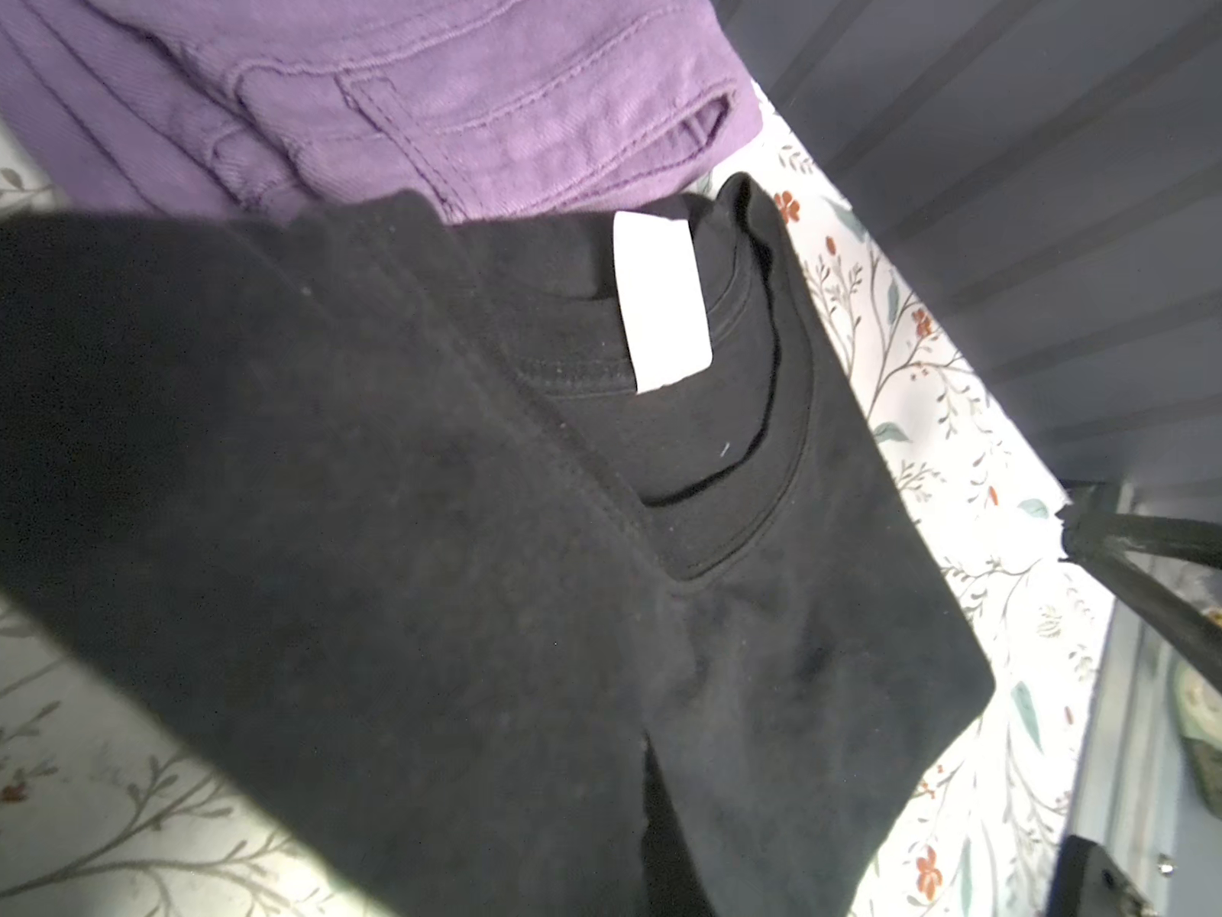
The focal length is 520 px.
Question: If a hook dragged the cloth at pixel (243, 103) horizontally until it lined up with the picture's centre, would it move right or left?
Answer: Right

Question: Which way, right or left, is the wrong direction to pan the camera to centre the cloth at pixel (243, 103)?
Answer: Right

